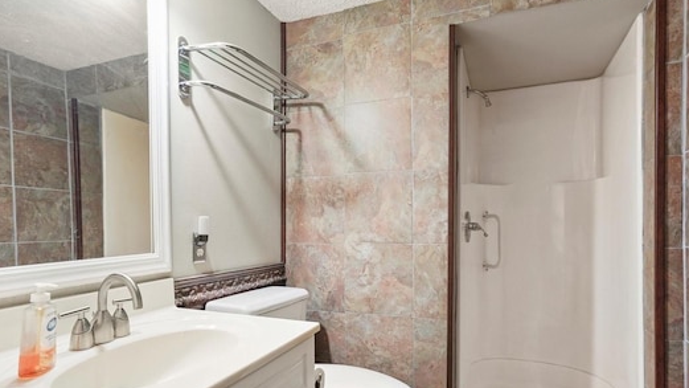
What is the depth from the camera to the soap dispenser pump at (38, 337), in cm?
72.5
